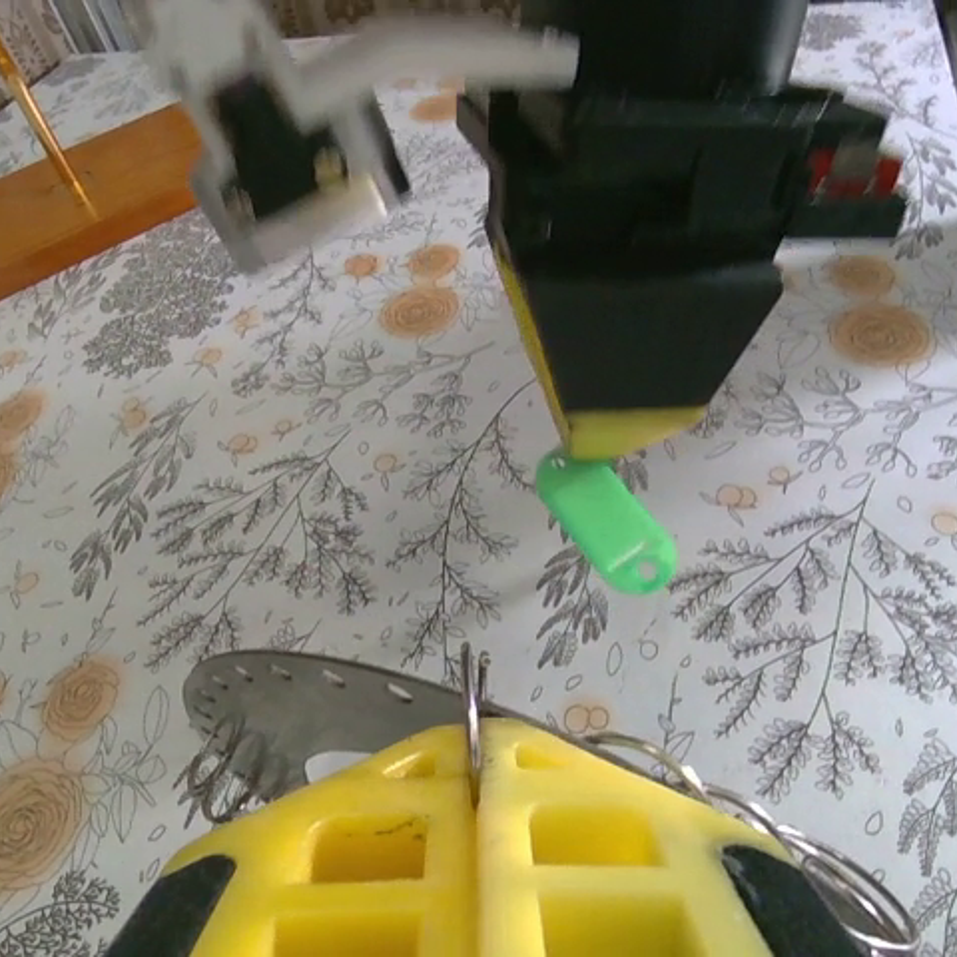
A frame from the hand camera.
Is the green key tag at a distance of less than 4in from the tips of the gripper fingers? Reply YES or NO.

NO.

